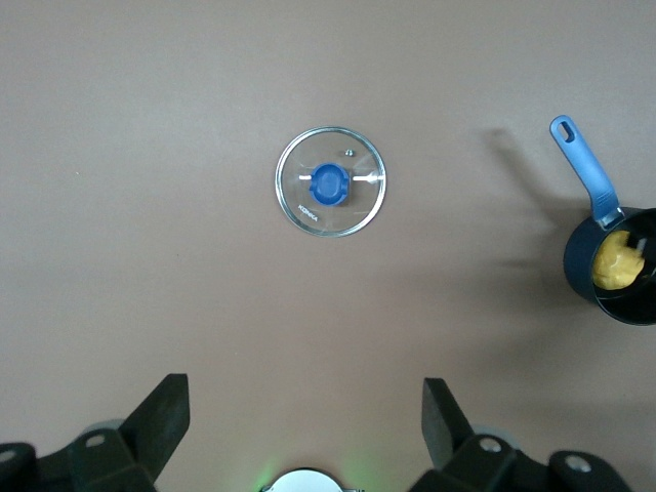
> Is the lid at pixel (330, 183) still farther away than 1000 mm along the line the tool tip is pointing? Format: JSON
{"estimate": false}
